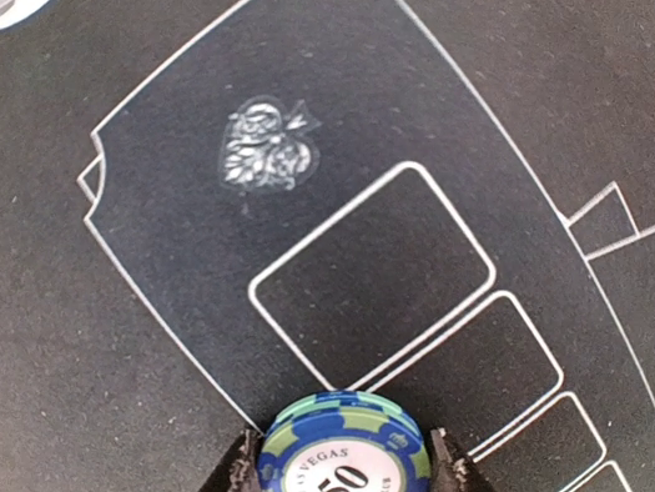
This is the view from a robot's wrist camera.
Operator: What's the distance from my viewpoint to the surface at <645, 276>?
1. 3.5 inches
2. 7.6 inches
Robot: 1
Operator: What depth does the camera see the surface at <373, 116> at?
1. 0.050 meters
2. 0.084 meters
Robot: 2
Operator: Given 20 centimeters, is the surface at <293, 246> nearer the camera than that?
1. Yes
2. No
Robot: 1
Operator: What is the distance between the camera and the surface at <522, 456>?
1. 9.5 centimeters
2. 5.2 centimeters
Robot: 1
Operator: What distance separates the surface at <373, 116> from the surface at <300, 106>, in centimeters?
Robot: 1.5 centimeters
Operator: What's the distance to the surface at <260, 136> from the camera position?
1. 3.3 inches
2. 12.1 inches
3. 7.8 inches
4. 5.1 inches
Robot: 1
